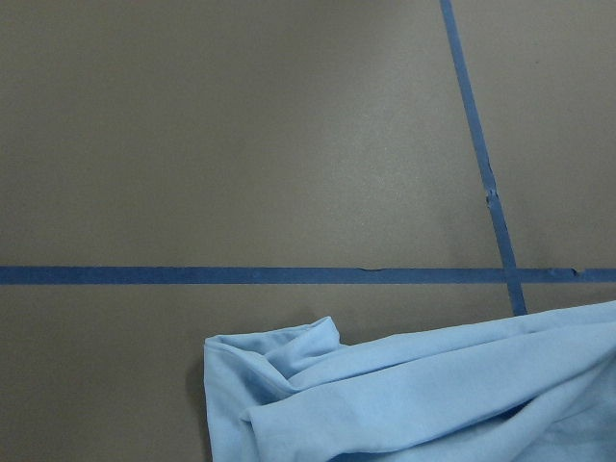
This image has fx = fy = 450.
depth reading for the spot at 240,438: 219 millimeters
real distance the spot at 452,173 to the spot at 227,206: 159 millimeters
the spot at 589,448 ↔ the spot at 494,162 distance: 191 millimeters
